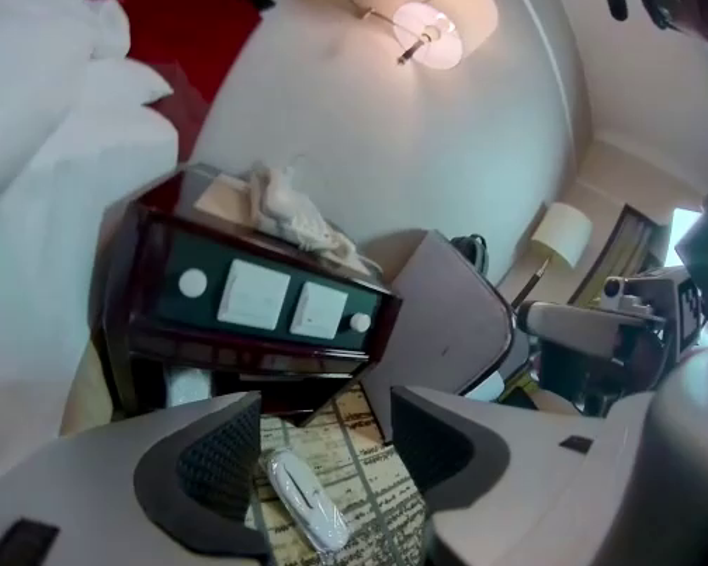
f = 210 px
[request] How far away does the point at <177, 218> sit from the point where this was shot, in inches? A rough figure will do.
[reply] 8 in
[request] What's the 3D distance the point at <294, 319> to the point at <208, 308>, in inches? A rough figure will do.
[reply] 5 in
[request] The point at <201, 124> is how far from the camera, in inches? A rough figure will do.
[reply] 16 in
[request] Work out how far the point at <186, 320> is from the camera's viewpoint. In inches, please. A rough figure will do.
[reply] 9 in
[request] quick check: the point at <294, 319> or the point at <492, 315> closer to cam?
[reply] the point at <294, 319>
